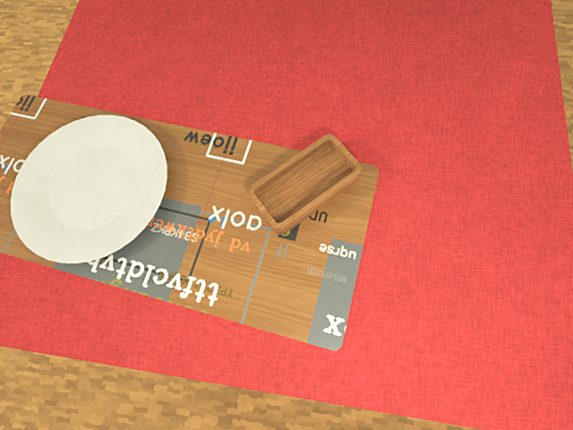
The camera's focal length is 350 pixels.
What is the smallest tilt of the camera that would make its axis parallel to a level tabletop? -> 70°
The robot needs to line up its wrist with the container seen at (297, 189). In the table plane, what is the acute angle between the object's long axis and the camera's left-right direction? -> 36°
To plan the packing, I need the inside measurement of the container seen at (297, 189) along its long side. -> 126 mm
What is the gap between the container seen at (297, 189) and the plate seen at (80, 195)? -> 117 mm
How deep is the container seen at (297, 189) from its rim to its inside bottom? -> 18 mm
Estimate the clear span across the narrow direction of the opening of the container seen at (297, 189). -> 58 mm
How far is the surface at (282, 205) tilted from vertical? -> 90°
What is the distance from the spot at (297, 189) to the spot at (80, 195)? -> 308 mm
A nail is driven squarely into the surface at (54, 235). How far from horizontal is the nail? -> 75°
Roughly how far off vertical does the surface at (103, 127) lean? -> 80°
